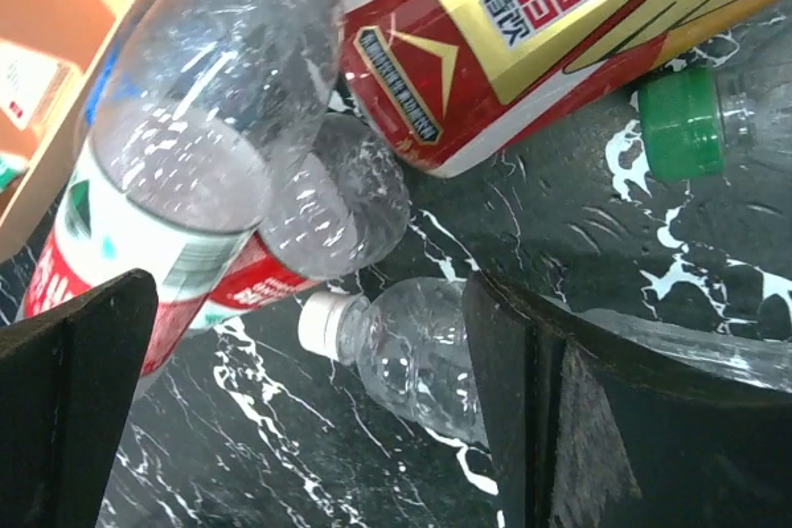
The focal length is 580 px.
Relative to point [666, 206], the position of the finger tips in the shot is lower.
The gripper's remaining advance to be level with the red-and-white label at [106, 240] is 2.1 cm.
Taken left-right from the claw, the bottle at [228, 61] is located 2.0 cm left.
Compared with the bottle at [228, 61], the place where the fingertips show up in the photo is lower.
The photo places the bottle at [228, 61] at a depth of 14.9 cm.
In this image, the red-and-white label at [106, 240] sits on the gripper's left.
